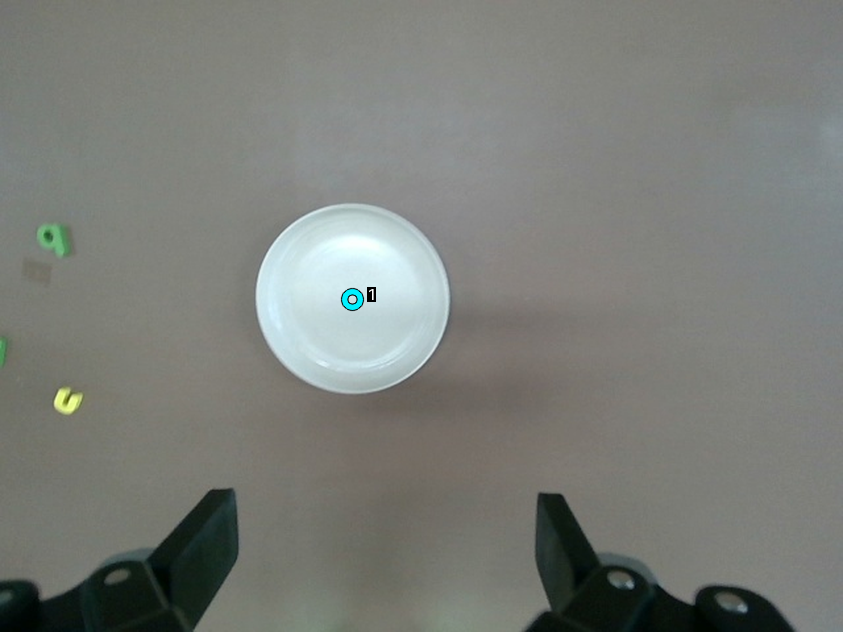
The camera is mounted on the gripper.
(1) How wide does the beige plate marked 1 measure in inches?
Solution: approx. 7.9 inches
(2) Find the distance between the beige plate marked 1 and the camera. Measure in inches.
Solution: approx. 21.5 inches
